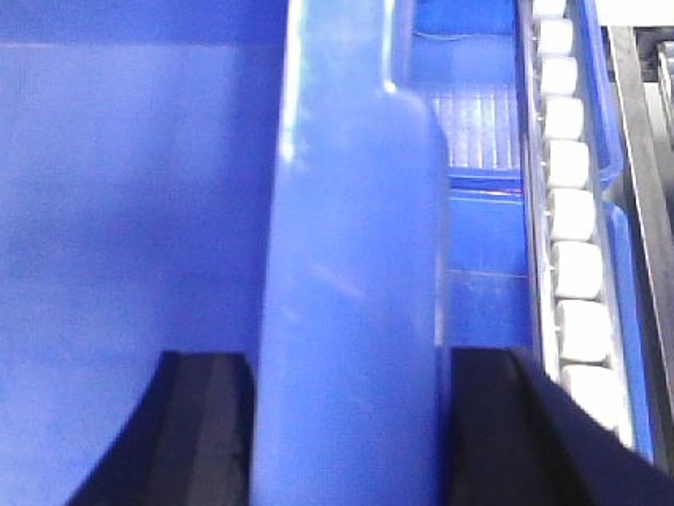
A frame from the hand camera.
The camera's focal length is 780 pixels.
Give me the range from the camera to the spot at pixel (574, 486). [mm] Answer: 82 mm.
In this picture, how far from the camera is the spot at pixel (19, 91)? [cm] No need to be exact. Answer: 30 cm.
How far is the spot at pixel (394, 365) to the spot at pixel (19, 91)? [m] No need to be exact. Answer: 0.26 m.
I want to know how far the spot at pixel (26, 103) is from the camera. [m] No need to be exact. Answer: 0.30 m.
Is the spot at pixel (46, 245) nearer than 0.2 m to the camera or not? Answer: Nope.
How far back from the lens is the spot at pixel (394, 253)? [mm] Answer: 100 mm.
